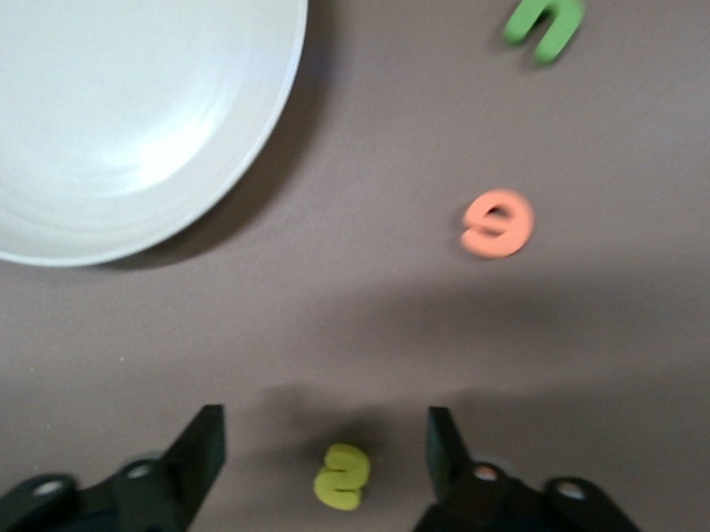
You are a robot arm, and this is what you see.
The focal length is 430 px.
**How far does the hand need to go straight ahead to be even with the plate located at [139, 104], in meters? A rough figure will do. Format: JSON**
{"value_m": 0.04}

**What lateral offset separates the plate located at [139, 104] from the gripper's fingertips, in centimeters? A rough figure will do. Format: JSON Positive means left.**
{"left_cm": 9}

